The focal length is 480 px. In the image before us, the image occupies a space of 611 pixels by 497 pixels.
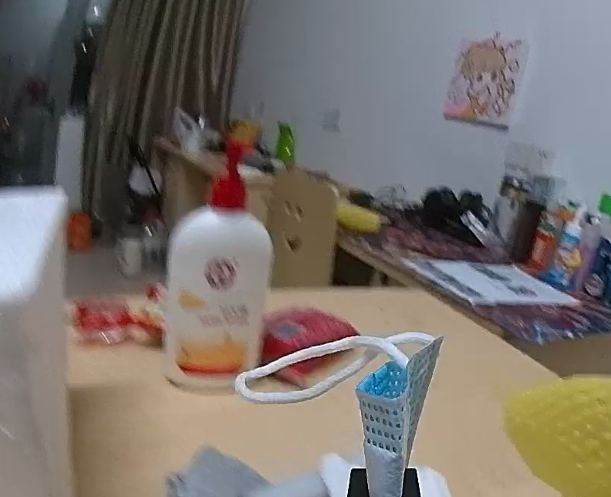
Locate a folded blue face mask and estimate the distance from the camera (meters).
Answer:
(393, 417), 0.088 meters

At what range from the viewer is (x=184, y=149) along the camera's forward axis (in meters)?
2.629

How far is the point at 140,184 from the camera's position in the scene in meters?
2.926

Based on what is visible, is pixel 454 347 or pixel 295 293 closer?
pixel 454 347

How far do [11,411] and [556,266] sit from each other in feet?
3.778

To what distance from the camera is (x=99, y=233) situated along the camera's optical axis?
319.0 centimetres

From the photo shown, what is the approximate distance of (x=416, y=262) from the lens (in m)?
0.914

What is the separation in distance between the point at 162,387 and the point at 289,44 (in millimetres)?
2754

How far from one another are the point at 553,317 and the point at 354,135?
1489 millimetres

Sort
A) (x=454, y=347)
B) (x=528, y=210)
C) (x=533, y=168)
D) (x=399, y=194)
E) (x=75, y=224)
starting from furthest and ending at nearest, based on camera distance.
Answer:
(x=75, y=224), (x=399, y=194), (x=533, y=168), (x=528, y=210), (x=454, y=347)

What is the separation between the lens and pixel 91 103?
3.162m

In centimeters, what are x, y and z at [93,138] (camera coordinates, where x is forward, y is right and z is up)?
(322.5, -156.4, 87.5)

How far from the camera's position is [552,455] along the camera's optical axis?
0.536 feet

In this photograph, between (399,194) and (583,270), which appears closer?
(583,270)

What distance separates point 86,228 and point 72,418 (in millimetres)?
2979

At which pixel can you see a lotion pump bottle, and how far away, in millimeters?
[220,302], 356 millimeters

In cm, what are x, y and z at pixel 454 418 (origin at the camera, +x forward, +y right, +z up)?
(38.9, 13.3, -15.0)

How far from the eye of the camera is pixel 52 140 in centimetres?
325.5

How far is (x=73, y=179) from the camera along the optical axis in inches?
131.57
